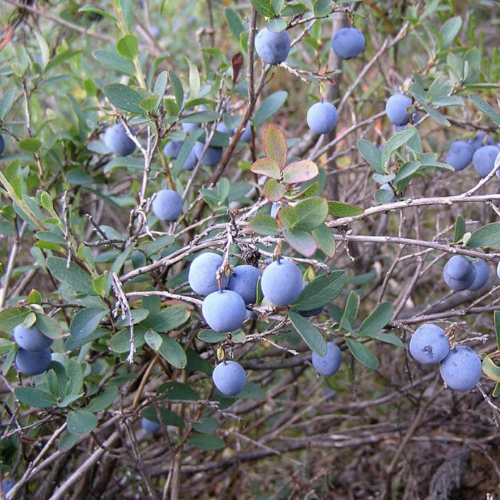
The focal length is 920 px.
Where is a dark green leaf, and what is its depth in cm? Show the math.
Position in the image: (308, 333)
Edges: (289, 311), (326, 354)
Size in the image = √((326 − 289)² + (354 − 311)²) = 57 px
Physical size ≈ 1.2 cm
Depth = focal length × physical size / size in the image = 920 × 1.2 / 57 = 19.4 cm
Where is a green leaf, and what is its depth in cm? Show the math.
Position in the image: (321, 290)
Edges: (290, 308), (346, 274)
Size in the image = √((346 − 290)² + (308 − 274)²) = 66 px
Physical size ≈ 1.4 cm
Depth = focal length × physical size / size in the image = 920 × 1.4 / 66 = 19.5 cm
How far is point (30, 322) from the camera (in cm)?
21.0
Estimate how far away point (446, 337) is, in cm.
21.3
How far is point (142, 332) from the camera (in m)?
0.221
